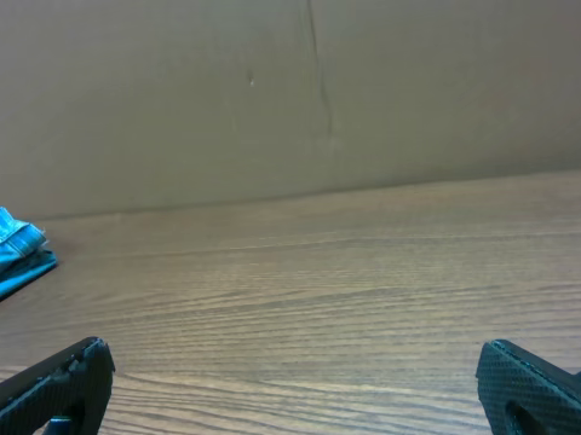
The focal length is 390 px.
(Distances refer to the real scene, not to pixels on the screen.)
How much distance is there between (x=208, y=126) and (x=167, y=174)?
5.18 inches

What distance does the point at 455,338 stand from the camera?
320mm

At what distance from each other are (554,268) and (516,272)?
3.4 cm

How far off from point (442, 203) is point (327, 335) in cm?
27.4

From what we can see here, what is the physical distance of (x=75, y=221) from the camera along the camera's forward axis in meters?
0.78

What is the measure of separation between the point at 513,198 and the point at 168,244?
0.49 m

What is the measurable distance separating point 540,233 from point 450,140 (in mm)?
191

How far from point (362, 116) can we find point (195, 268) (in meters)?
0.32

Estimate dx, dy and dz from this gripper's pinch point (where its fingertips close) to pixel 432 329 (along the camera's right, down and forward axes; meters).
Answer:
(0.121, 0.061, 0.240)

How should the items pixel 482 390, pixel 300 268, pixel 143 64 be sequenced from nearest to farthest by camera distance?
pixel 482 390, pixel 300 268, pixel 143 64

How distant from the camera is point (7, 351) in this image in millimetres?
439

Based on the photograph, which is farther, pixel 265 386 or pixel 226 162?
pixel 226 162

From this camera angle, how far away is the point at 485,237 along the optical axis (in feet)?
1.43

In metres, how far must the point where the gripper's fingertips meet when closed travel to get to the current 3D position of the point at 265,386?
0.25

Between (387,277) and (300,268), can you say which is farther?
(300,268)

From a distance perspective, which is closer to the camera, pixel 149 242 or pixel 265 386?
pixel 265 386

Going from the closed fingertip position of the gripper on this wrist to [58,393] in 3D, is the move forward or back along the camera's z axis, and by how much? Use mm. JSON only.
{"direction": "back", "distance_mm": 20}

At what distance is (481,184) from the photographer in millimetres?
553

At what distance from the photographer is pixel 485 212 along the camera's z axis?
1.588ft

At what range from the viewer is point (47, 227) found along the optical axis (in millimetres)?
785

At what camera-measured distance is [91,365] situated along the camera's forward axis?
0.09 meters

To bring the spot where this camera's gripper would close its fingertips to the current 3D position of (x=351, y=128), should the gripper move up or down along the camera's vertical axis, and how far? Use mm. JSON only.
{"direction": "up", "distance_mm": 165}

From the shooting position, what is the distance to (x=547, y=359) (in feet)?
0.93

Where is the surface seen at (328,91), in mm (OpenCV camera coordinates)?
(54, -179, 553)

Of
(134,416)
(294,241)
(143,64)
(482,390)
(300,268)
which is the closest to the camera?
(482,390)

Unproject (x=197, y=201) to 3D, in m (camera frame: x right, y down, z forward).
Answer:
(-0.166, -0.030, 0.709)

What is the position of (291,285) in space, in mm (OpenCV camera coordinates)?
(1, 76, 437)
